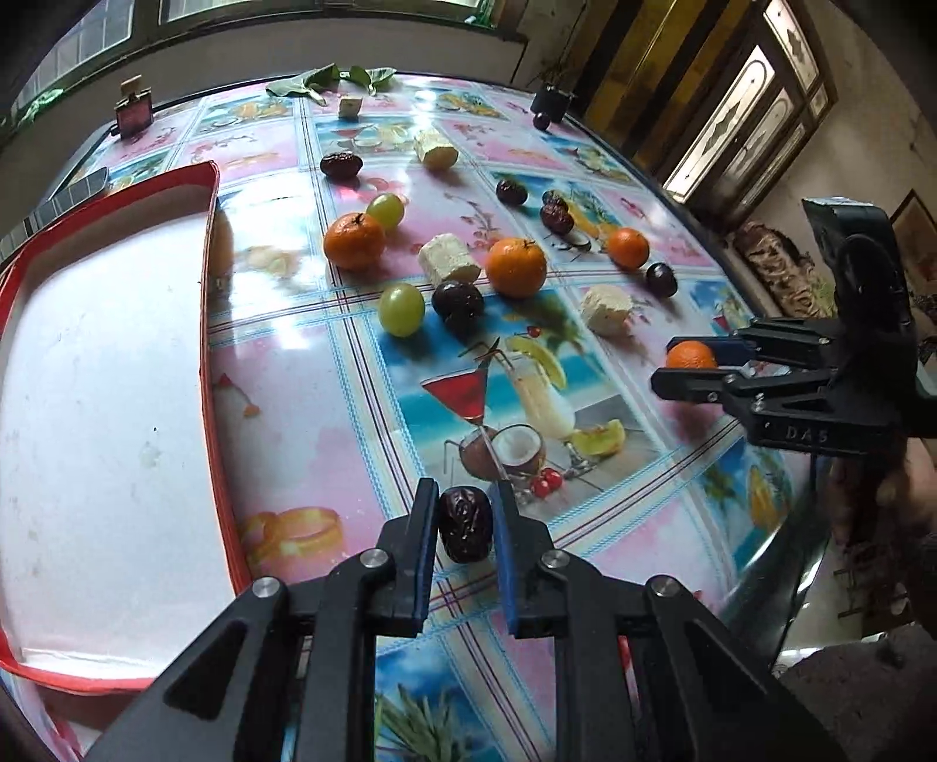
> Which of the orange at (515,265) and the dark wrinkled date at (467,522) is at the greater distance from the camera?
The orange
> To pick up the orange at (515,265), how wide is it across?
Approx. 1.3 inches
